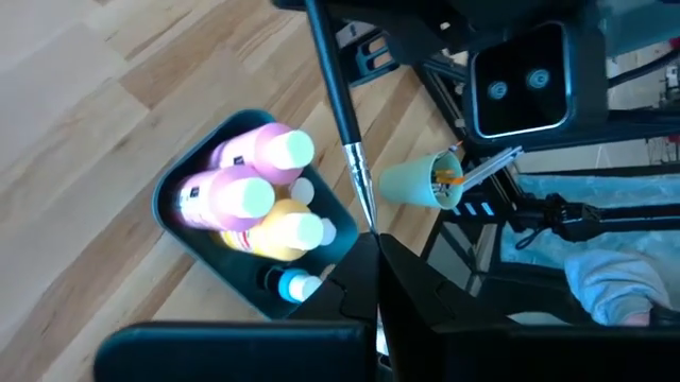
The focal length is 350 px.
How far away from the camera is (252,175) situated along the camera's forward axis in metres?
0.247

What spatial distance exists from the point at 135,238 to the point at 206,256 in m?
0.069

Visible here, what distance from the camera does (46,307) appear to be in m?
0.283

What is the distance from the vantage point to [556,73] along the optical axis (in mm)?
142

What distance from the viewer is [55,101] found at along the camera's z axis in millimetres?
290

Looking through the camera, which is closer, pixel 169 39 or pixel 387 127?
pixel 169 39

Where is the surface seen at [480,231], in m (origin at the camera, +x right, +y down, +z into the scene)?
(0.914, 0.252, 2.264)

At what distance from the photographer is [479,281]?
7.137 ft

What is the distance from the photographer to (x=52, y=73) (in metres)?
0.289

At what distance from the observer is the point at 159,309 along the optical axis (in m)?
0.339

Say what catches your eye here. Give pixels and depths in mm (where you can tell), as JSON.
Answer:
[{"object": "thin dark-handled paintbrush", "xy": [338, 97], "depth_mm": 97}, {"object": "metal ferrule", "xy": [358, 175]}, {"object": "yellow bottle", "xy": [289, 232], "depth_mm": 256}, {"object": "small blue jar", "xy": [294, 285], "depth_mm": 338}]

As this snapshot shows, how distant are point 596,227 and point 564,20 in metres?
0.698

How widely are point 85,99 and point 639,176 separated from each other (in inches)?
97.18

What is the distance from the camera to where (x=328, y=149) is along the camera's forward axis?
19.02 inches

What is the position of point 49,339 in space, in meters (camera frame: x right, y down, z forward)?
(-0.244, 0.121, 0.284)

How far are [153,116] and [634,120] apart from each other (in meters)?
0.628

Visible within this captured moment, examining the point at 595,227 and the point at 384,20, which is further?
the point at 595,227

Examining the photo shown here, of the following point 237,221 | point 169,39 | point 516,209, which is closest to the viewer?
point 237,221
